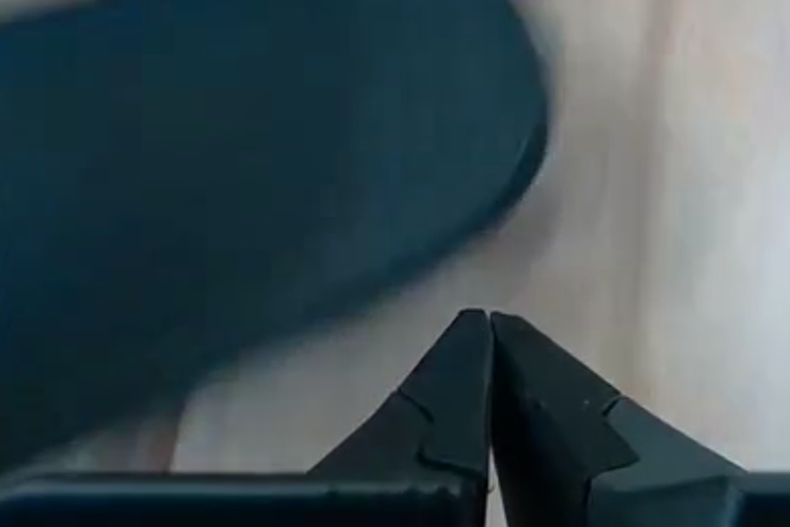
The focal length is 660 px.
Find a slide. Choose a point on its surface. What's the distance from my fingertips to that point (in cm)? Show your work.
Where the fingertips would meet: at (499, 346), depth ≈ 11.0 cm
Slide: at (152, 165), depth ≈ 14.3 cm
Forward = object depth − fingertip depth = 14.3 − 11.0 = 3.3 cm
Right of the fingertips ≈ -7.3 cm
Down from the fingertips ≈ -3.4 cm
Distance = √(forward² + right² + down²) = √(3.3² + (-7.3)² + (-3.4)²) = 8.7 cm
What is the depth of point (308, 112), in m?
0.147
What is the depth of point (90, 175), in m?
0.142
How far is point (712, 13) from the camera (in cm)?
16.3
